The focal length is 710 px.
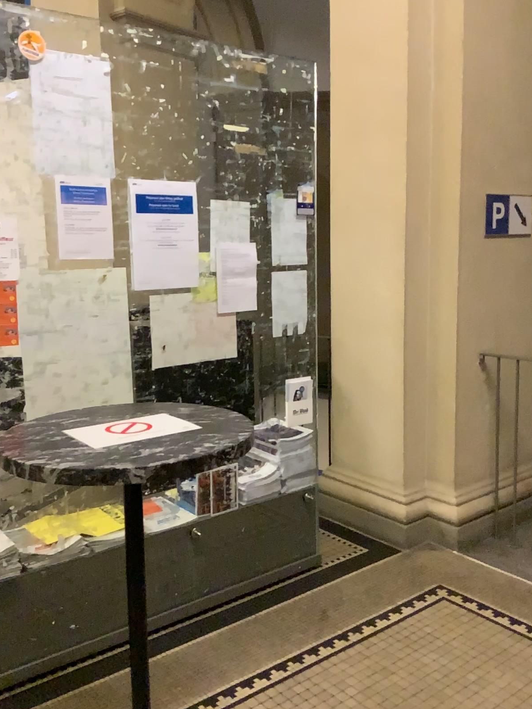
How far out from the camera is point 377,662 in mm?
2705

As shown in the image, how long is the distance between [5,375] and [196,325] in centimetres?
81

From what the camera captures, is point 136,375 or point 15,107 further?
point 136,375

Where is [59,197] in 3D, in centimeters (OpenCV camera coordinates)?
(-74, -56, 252)

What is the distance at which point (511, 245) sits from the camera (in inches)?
152

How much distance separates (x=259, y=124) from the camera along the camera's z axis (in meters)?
3.03

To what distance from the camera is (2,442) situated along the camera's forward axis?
1.74 meters

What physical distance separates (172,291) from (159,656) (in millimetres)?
1421

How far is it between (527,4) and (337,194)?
4.59 feet

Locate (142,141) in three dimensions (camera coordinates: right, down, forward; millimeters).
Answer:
(-470, -815, 2691)

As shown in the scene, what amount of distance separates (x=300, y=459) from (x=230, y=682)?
1.14m

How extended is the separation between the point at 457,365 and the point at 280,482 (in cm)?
114

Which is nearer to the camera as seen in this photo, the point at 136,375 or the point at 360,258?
the point at 136,375

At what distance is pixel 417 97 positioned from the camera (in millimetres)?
3565

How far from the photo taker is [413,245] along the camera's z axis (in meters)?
3.71

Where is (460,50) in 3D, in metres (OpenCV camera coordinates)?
(0.97, -1.51, 3.49)

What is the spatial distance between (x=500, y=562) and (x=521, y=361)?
111 cm

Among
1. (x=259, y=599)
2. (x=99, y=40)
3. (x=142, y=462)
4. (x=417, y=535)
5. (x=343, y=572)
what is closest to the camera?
(x=142, y=462)

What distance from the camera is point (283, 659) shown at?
108 inches

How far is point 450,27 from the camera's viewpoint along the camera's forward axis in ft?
11.3

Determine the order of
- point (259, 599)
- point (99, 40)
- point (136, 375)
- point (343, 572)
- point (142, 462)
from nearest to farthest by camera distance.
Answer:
1. point (142, 462)
2. point (99, 40)
3. point (136, 375)
4. point (259, 599)
5. point (343, 572)

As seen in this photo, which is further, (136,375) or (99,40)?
(136,375)

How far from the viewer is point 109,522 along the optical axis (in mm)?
2824
